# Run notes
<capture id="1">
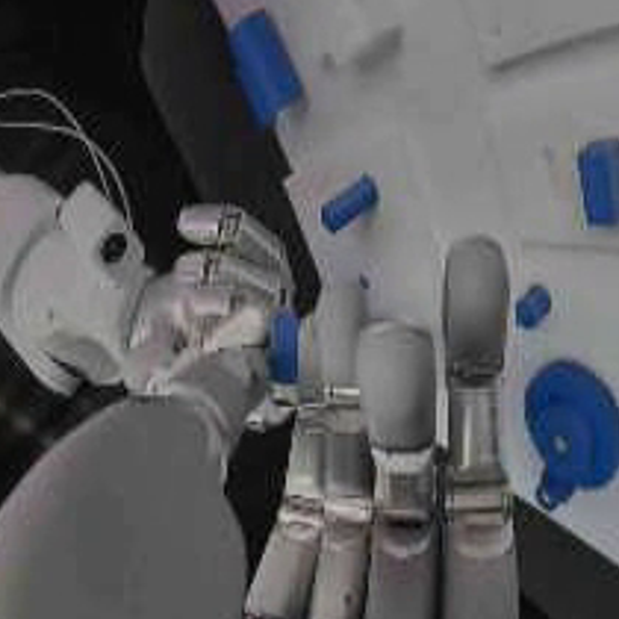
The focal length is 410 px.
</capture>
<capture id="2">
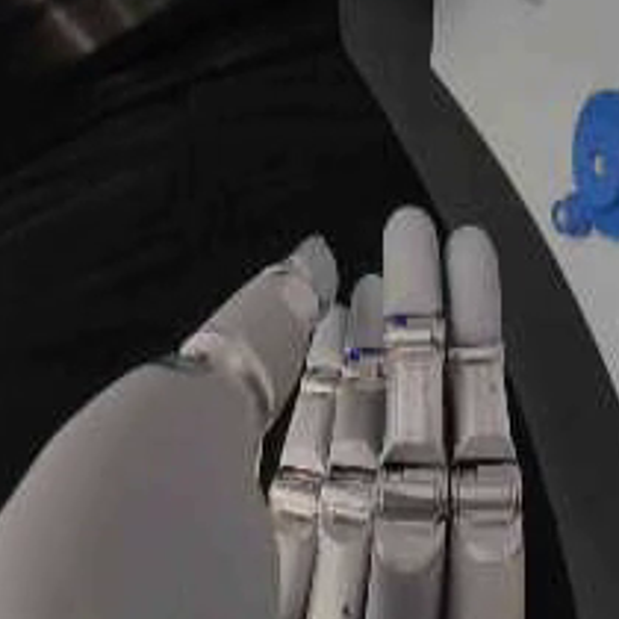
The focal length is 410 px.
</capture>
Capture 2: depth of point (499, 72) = 27.3 cm
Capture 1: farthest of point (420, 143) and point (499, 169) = Point (420, 143)
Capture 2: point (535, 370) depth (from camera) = 29.8 cm
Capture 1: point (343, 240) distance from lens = 31.7 cm
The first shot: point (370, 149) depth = 25.4 cm
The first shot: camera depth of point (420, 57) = 18.9 cm
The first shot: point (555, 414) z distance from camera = 18.5 cm
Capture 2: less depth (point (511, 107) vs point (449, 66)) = Point (511, 107)
